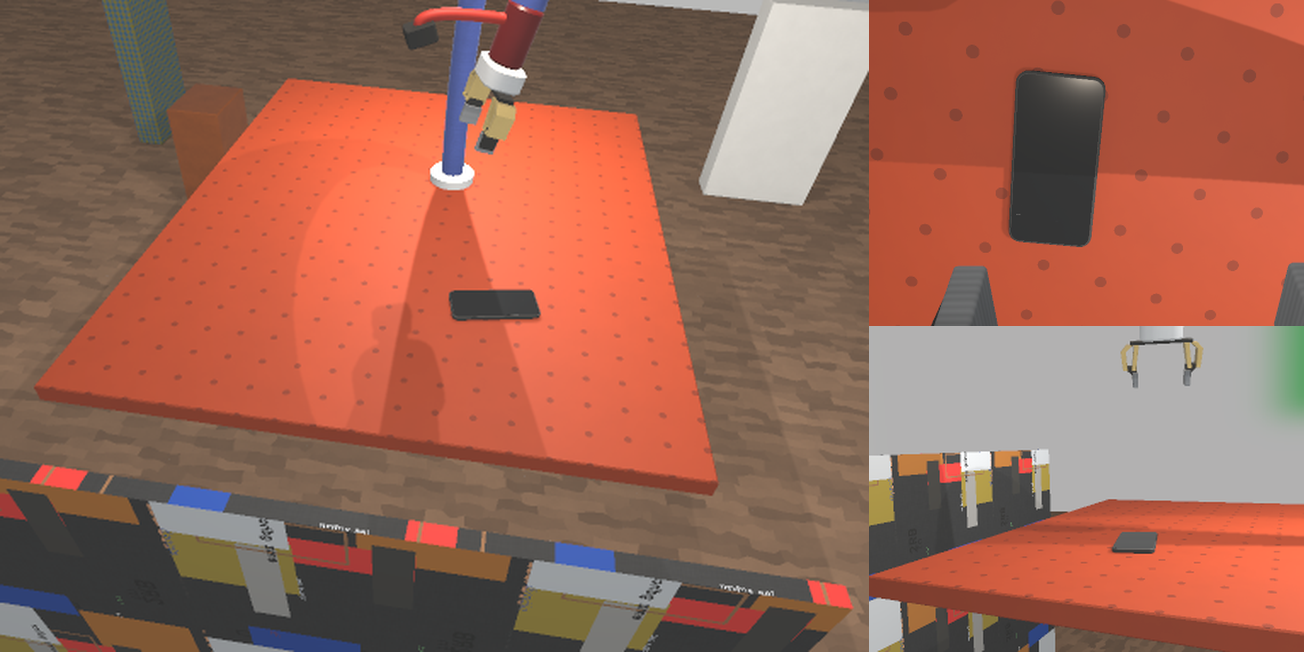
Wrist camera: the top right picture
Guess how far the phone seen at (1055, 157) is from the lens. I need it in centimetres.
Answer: 41.3 cm
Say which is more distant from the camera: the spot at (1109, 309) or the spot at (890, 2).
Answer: The spot at (1109, 309)
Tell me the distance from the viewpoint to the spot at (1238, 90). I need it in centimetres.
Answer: 40.0 cm
